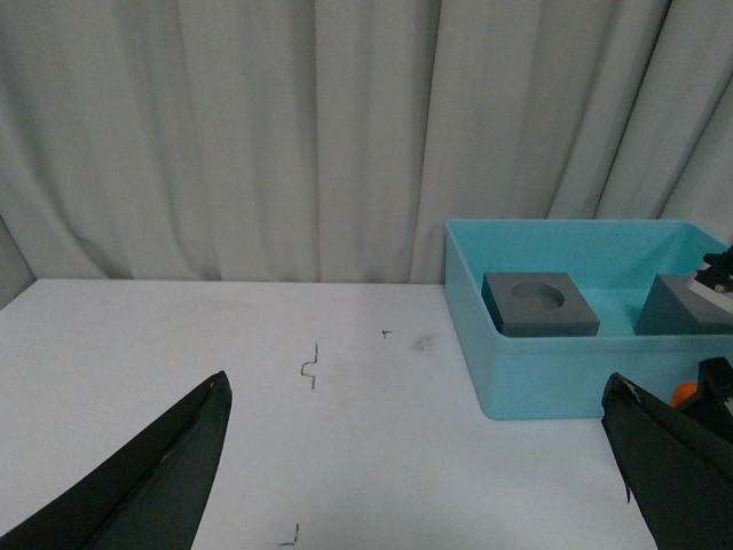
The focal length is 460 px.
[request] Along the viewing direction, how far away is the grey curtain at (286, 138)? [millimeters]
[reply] 507 millimeters
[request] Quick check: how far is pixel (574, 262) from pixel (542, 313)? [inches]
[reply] 8.1 inches
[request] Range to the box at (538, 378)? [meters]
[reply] 0.389 meters
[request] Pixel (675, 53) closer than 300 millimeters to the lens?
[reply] no
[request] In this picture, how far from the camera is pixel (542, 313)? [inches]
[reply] 16.6 inches
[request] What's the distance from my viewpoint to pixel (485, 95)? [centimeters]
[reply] 46.8 centimeters
